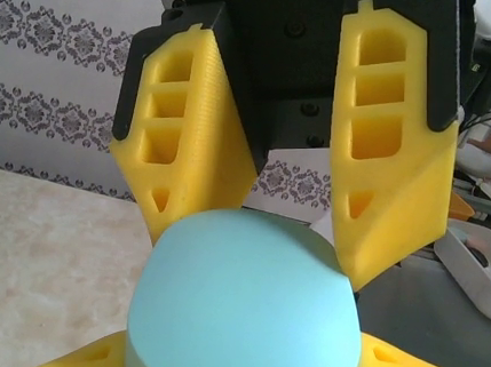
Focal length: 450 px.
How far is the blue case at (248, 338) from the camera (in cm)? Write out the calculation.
Real size ≈ 3.7 cm
Edges: (126, 338), (361, 338)
Apparent size = 361 − 126 = 235 px
Depth = focal length × real size / apparent size = 450 × 3.7 / 235 = 7.1 cm
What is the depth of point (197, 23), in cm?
13.0
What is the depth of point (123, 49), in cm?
68.4
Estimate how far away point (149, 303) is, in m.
0.07
